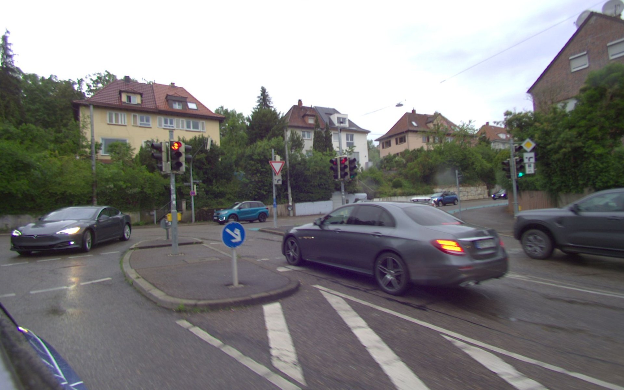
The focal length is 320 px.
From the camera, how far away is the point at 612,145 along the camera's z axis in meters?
12.6

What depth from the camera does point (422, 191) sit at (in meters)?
47.0

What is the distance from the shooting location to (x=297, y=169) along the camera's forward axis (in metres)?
34.5

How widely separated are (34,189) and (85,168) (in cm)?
343

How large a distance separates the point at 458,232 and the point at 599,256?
498 cm

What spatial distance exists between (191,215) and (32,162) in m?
11.8

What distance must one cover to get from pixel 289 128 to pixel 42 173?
100ft

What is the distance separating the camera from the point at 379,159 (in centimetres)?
6613

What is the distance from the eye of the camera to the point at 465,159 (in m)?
52.3

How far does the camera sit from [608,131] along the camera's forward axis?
494 inches

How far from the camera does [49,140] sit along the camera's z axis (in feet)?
99.1

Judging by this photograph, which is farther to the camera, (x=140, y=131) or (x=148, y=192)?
(x=140, y=131)

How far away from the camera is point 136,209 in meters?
26.9

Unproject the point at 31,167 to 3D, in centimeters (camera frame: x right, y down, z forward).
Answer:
(-1893, -179, 2229)

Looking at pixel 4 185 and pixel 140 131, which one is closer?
pixel 4 185

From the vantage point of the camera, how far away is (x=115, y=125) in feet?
116

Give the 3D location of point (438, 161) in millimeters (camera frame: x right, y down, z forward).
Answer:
(19717, -4817, 48724)

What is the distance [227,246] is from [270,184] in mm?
22849

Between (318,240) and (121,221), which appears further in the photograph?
(121,221)

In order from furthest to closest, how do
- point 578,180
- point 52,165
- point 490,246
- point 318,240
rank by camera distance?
point 52,165, point 578,180, point 318,240, point 490,246

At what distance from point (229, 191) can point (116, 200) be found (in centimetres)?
978

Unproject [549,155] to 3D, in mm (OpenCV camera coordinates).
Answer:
(10965, -1691, 14689)

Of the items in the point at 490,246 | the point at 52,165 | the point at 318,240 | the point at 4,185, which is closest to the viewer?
the point at 490,246
